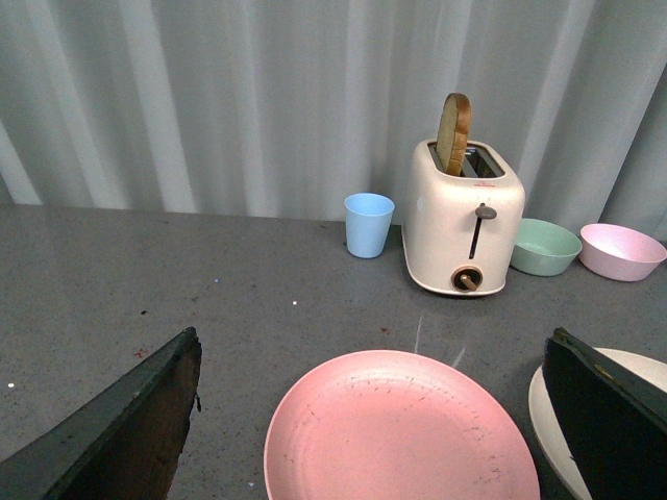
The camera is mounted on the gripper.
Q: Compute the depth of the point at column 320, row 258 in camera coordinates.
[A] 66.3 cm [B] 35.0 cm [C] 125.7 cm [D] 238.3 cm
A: A
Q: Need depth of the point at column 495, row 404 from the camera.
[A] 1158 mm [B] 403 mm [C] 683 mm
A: B
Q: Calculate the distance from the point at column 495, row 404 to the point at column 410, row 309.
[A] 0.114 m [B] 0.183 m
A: B
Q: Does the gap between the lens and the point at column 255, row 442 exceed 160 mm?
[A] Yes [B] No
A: A
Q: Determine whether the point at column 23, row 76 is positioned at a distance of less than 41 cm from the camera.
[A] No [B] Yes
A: A
